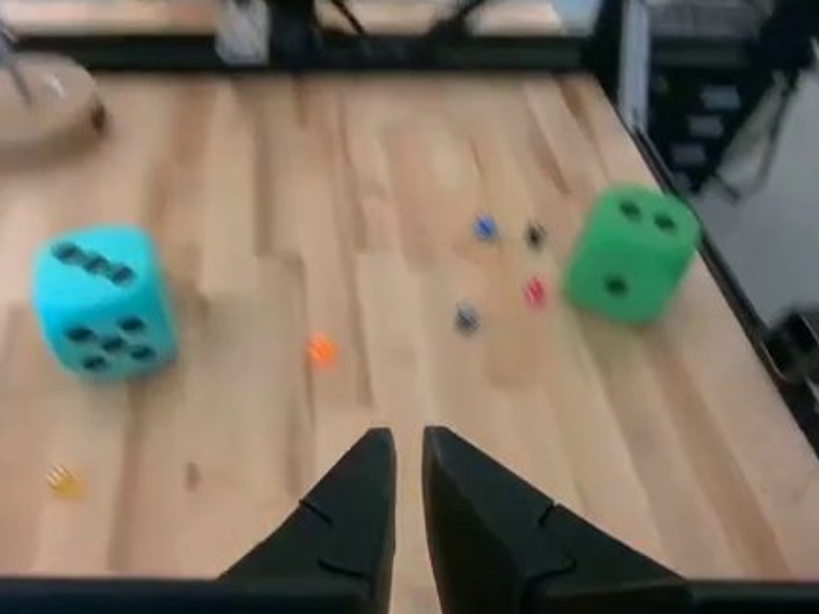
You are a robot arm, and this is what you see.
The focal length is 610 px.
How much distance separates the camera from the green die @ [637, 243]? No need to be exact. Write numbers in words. eighteen inches
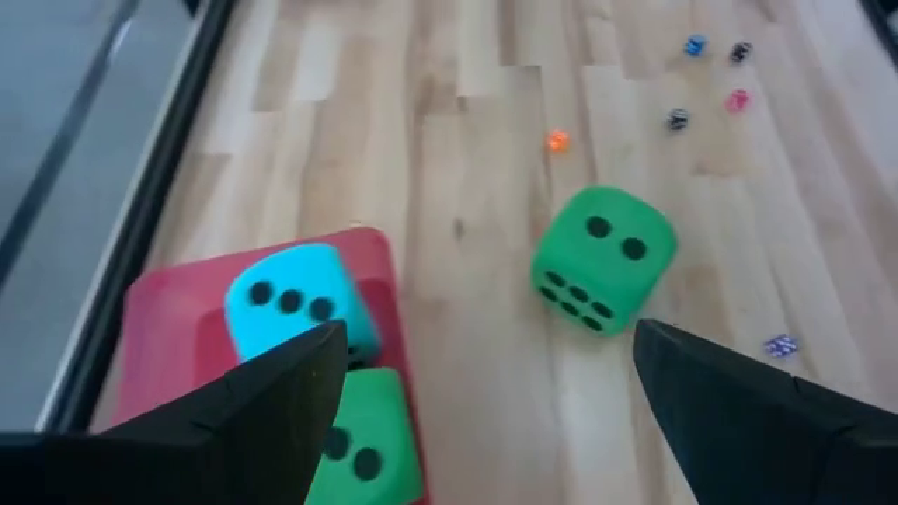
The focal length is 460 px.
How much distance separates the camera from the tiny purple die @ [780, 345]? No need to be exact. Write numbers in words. thirteen inches
